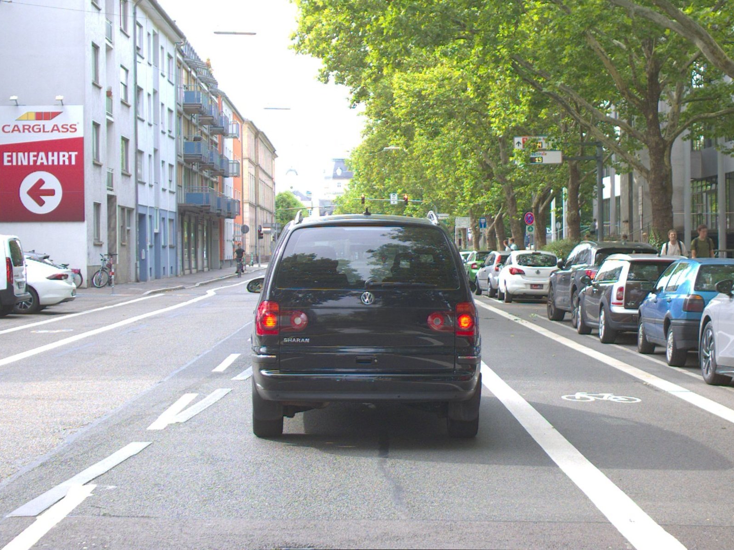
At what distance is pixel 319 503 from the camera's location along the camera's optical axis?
30.0ft

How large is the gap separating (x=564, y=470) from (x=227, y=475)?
7.49 ft

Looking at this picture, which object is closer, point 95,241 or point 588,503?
point 588,503

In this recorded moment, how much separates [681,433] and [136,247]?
169 ft

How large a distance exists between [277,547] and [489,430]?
13.0ft

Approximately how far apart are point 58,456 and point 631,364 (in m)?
10.9

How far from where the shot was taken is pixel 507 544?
8014 millimetres

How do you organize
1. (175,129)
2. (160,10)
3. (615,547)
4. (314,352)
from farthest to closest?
(175,129) > (160,10) > (314,352) > (615,547)

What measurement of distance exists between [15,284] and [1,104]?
22190mm

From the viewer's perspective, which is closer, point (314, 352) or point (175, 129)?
point (314, 352)

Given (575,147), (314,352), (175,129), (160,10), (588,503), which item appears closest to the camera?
(588,503)

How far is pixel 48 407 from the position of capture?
1441 cm

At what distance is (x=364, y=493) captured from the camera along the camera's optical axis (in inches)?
375

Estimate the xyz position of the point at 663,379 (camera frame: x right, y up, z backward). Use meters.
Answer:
(3.39, -1.19, -18.00)

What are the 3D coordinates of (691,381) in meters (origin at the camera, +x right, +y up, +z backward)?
(3.73, -1.21, -18.03)

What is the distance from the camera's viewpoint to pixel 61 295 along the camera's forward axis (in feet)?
121

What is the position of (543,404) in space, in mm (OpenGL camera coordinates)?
(1669, -1211, -14856)

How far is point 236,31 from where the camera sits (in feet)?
167

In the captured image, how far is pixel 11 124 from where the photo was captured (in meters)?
54.9

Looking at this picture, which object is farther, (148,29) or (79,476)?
(148,29)

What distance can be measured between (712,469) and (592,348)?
40.1 ft

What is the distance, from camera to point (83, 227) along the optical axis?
54.9 m

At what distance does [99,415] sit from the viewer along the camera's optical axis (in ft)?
44.9
